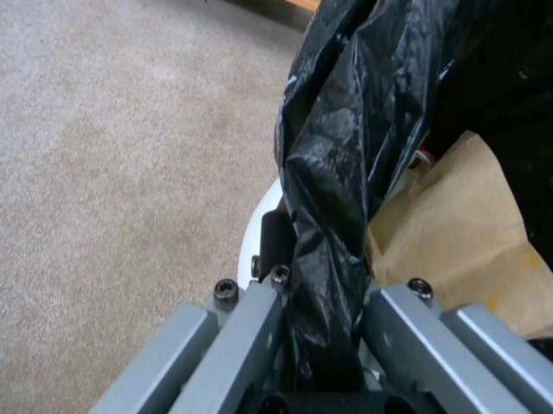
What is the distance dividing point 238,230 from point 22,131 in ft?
1.502

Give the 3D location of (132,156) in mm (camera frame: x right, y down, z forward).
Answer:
(-306, -81, 596)

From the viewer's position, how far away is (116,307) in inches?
17.78

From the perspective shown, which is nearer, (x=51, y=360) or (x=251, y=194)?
(x=51, y=360)

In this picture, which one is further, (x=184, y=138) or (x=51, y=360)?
(x=184, y=138)

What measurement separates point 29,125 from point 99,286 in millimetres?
330

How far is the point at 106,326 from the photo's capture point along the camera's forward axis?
436mm

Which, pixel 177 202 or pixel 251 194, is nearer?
pixel 177 202

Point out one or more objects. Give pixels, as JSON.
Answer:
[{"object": "tan box", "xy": [461, 241]}, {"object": "black bag", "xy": [334, 144]}]

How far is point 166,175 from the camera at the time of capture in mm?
594

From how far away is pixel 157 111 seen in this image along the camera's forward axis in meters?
0.674

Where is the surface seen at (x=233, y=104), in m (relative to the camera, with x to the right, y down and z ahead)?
(-0.115, -0.205, 0.749)

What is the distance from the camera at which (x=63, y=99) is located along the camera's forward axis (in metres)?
0.623

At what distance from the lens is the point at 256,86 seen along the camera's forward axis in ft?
2.660

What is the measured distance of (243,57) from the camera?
86.3 centimetres

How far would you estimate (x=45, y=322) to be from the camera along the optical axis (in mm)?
419

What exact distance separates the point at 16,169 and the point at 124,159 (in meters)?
0.182

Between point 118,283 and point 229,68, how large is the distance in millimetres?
546
